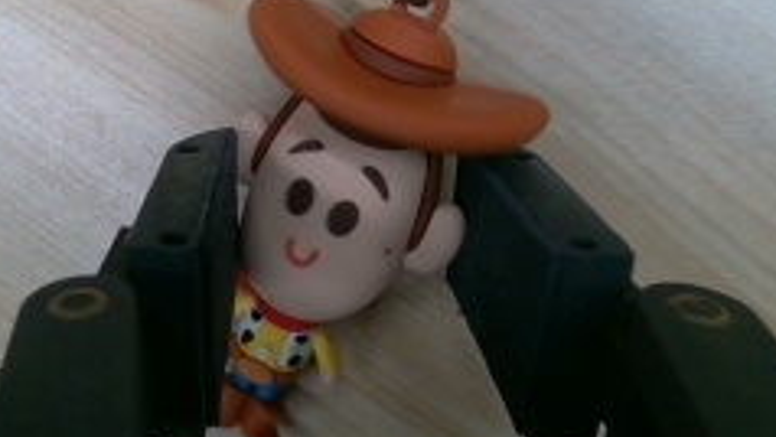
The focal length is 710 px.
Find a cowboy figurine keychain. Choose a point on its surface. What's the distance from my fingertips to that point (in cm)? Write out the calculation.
Where the fingertips would meet: pixel (344, 220), depth ≈ 11.2 cm
Cowboy figurine keychain: pixel (350, 220), depth ≈ 8.7 cm
Ahead = object depth - fingertip depth = 8.7 - 11.2 = -2.5 cm
Right of the fingertips ≈ -0.1 cm
Down from the fingertips ≈ -0.2 cm
Total distance = √(ahead² + right² + down²) = √((-2.5)² + (-0.1)² + (-0.2)²) = 2.5 cm
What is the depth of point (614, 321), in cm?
7.3
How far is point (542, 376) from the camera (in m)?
0.076
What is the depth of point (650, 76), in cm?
10.9
